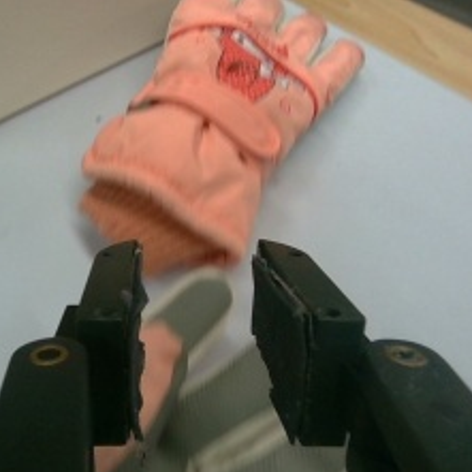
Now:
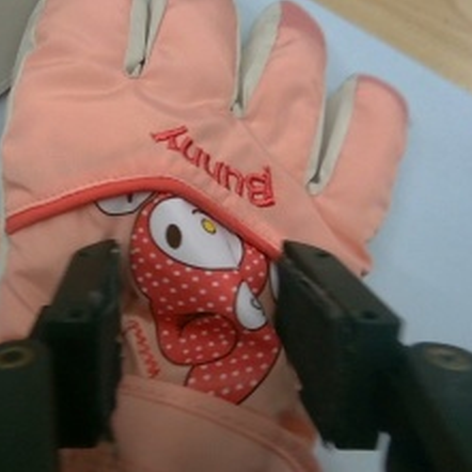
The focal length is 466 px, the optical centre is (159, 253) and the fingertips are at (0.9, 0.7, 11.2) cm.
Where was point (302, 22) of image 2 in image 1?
[316, 16]
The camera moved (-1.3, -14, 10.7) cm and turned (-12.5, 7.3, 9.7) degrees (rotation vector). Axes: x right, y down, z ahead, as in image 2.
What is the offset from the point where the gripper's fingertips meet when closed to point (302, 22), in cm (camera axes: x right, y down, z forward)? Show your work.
In image 1: (316, 16)
Lens distortion: small
Corrected for the turn = (316, 16) rotated by (12.5, -7.3, -9.7) degrees = (215, -142)
Disparity in y = -142 - 22 = -164 px
Pixels from centre = -142 - 253 = -395 px
Depth = (focal length * move down - pixels from centre * move ahead) / disparity = (466 * (-14) - (-395) * 10.7) / (-164) = (-6524 - (-4226.5)) / (-164) = -2297.5 / (-164) = 14.0 cm
Right of the camera = (x - centre x) * depth / focal length = (302 - 159) * 14.0 / 466 = 4.3 cm
Down from the camera = (y - centre y) * depth / focal length = (22 - 253) * 14.0 / 466 = -6.9 cm
From the fingertips = (right, down, depth) - fingertips = (4.3, -6.9, 14.0) - (0.9, 0.7, 11.2) = (3.4, -7.6, 2.8) cm
If I closed now, would that point be between the fingertips? no
